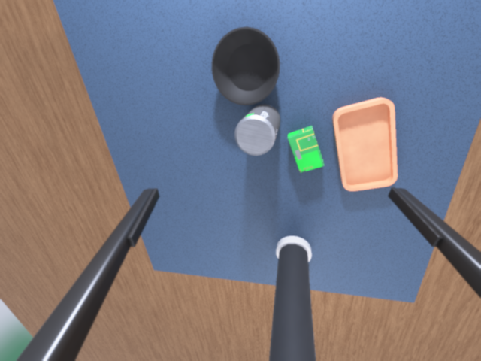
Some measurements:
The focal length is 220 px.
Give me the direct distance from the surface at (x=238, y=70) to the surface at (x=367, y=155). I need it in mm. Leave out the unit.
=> 301
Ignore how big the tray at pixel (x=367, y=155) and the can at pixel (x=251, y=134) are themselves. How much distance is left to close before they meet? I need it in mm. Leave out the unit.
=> 98
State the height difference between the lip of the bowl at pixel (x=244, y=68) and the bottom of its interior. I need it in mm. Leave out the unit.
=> 33
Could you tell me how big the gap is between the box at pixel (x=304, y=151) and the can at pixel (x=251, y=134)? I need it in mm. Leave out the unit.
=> 24
